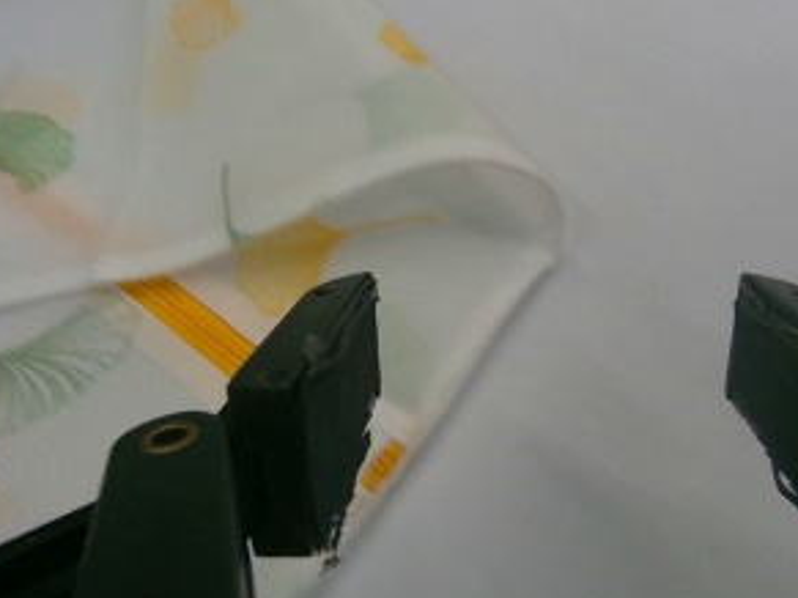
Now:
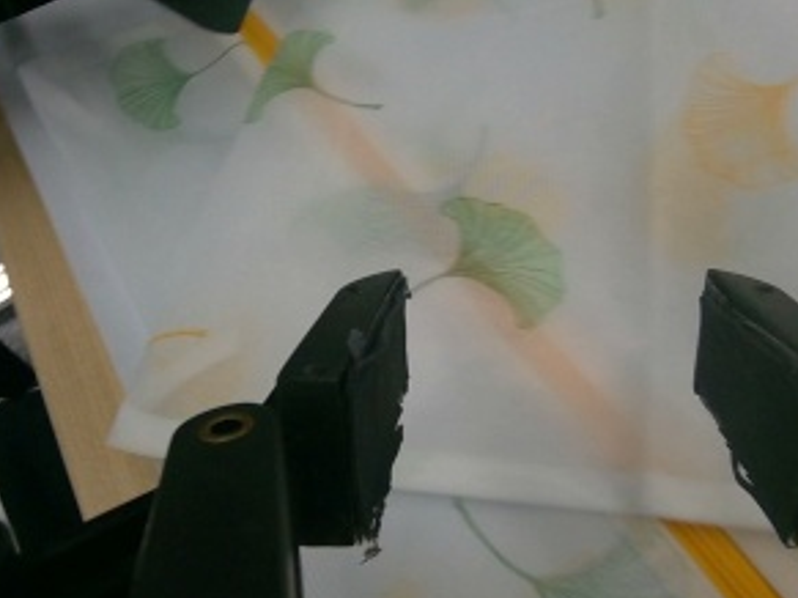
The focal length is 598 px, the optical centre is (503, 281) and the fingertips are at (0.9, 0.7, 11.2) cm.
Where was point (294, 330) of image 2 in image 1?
out of view
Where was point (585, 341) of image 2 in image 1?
[81, 189]
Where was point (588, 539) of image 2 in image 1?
[52, 316]
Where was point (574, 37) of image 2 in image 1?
out of view
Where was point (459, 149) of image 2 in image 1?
out of view
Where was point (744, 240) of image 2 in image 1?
[208, 87]
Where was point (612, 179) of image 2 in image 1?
[127, 77]
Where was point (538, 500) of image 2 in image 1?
[13, 302]
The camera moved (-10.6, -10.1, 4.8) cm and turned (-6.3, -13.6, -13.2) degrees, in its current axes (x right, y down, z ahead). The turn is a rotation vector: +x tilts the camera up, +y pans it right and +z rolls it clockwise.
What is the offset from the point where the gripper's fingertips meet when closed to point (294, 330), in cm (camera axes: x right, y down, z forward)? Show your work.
Same point in image 1: out of view, so can't triangulate
Depth ≈ 19.1 cm
Right of the camera = (x - centre x) * depth / focal length = (294 - 503) * 19.1 / 598 = -6.7 cm
Down from the camera = (y - centre y) * depth / focal length = (330 - 281) * 19.1 / 598 = 1.6 cm
Offset = (right, down, depth) - fingertips = (-6.7, 1.6, 19.1) - (0.9, 0.7, 11.2) = (-7.6, 0.9, 7.9) cm
Between the fingers? no
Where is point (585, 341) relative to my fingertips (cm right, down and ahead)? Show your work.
Same point in image 1: (81, 189)
Lens distortion: small
With the camera's turn undone = (81, 189) rotated by (6.3, 13.6, 13.2) degrees = (291, 65)
Shift in x = 291 - 585 = -294 px
Pixels from centre = 291 - 503 = -212 px
Depth = (focal length * move right - pixels from centre * move ahead) / shift = (598 * (-10.6) - (-212) * 4.8) / (-294) = (-6338.8 - (-1017.6)) / (-294) = -5321.2 / (-294) = 18.1 cm
Right of the camera = (x - centre x) * depth / focal length = (585 - 503) * 18.1 / 598 = 2.5 cm
Down from the camera = (y - centre y) * depth / focal length = (341 - 281) * 18.1 / 598 = 1.8 cm
Offset = (right, down, depth) - fingertips = (2.5, 1.8, 18.1) - (0.9, 0.7, 11.2) = (1.6, 1.1, 6.9) cm
Between the fingers? no
